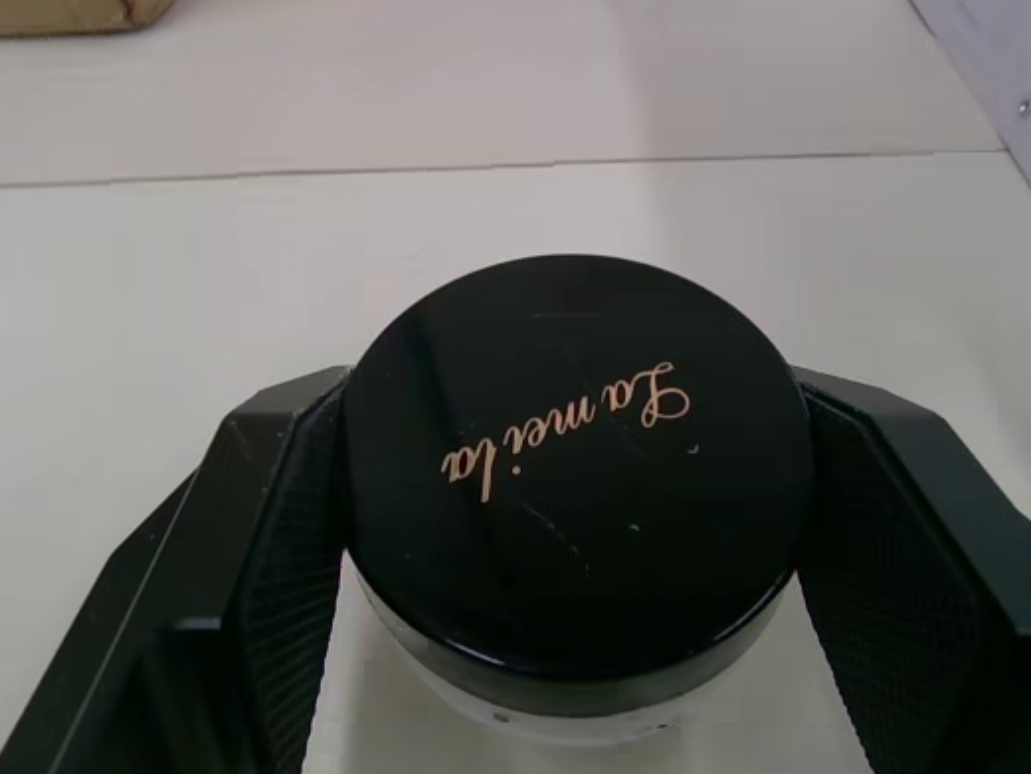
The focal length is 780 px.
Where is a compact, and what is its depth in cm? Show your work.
Pixel: (576, 438)
Edge pixels: (577, 256), (577, 741)
Size in pixels = 741 - 256 = 485 px
Actual size ≈ 5.0 cm
Depth = focal length * actual size / size in pixels = 780 * 5.0 / 485 = 8.0 cm
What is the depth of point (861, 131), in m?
0.190
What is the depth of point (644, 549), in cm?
6.9
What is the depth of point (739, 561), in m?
0.068
